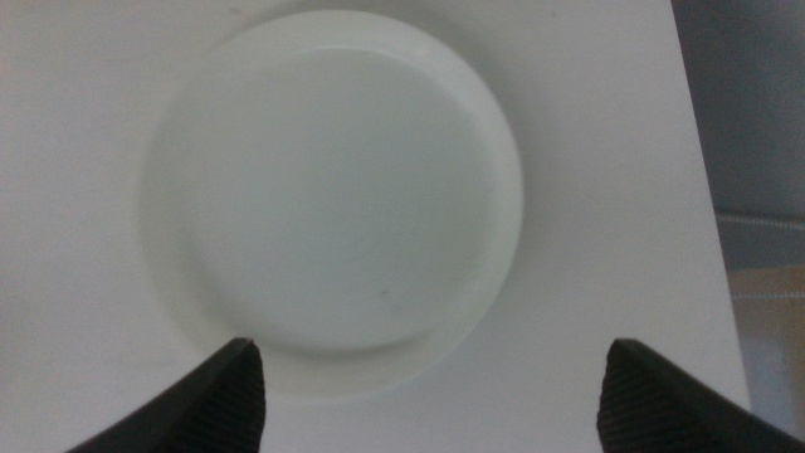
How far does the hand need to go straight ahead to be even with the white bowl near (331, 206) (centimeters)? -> 17.3 cm
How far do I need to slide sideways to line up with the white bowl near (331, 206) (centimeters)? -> left by 4.2 cm
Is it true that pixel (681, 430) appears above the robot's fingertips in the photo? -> no
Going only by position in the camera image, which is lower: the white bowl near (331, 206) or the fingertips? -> the fingertips
